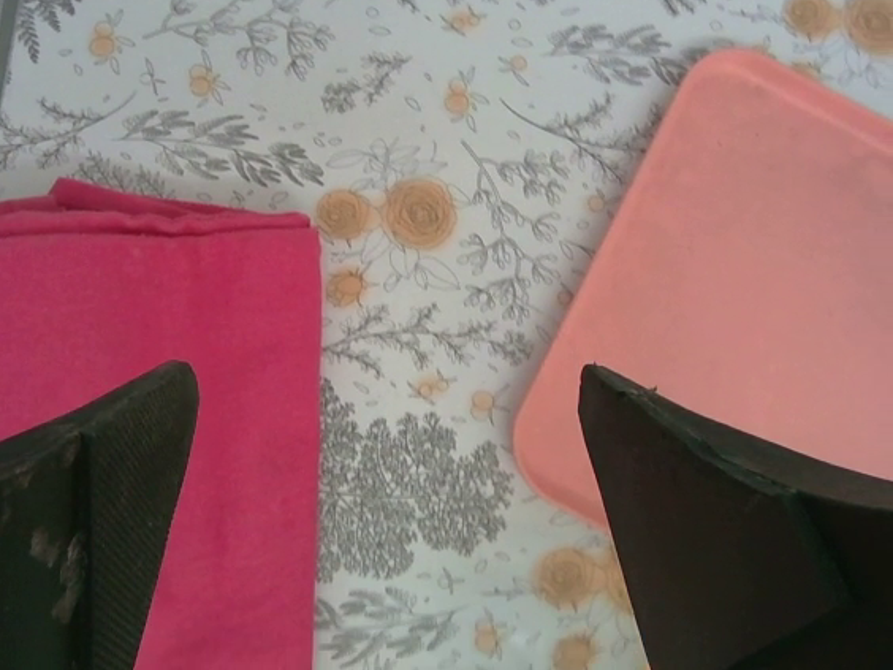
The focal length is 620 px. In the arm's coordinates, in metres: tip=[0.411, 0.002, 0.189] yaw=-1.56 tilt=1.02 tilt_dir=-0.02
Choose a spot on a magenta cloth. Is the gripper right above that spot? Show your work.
Magenta cloth: at (102, 328)
Where the gripper would land: (368, 385)
Error right in the picture ≈ -0.121 m
Error up in the picture ≈ 0.023 m
Picture right, in the arm's axes = (cos(yaw), sin(yaw)) = (cos(-1.56), sin(-1.56)) = (0.011, -1.000)
Picture up, in the arm's axes = (-sin(yaw), cos(yaw)) = (1.000, 0.011)
Move = error right * picture right + error up * picture up = -0.121 * (0.011, -1.000) + 0.023 * (1.000, 0.011) = (0.022, 0.121) m
Target = tip + move = (0.411, 0.002) + (0.022, 0.121) = (0.433, 0.123) m
Length of the move = sqrt(0.022^2 + 0.121^2) = 0.123 m
Lined up (within 0.02 m)? 0.123 >= 0.02, so no
